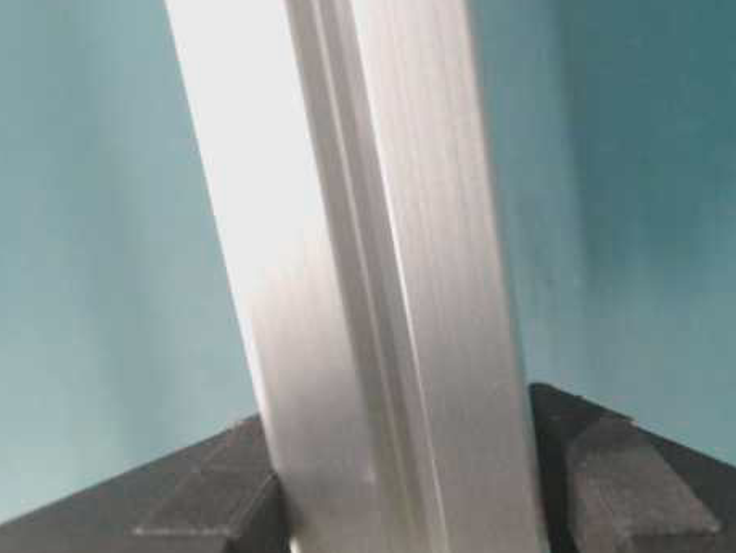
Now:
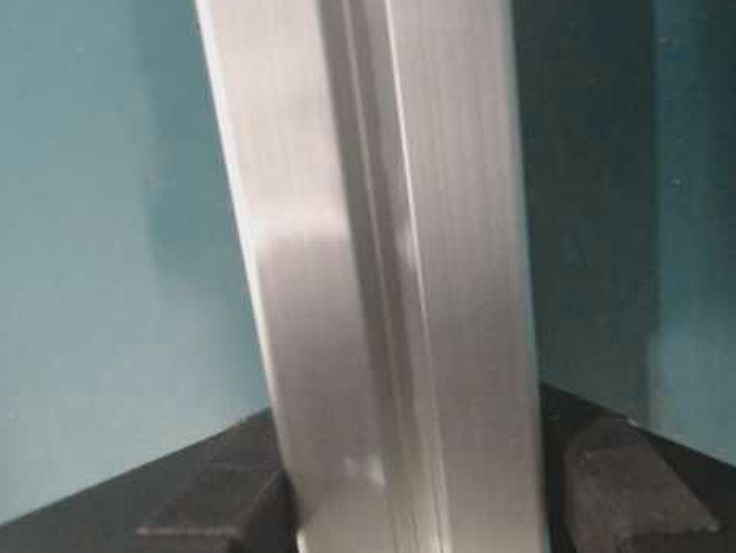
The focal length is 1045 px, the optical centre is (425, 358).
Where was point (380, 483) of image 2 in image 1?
moved
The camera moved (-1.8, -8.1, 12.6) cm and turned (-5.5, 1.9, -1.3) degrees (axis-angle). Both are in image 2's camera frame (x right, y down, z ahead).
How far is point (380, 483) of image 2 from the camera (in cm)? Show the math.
In image 1: it moved, so can't triangulate
Estimated depth ~ 11.4 cm
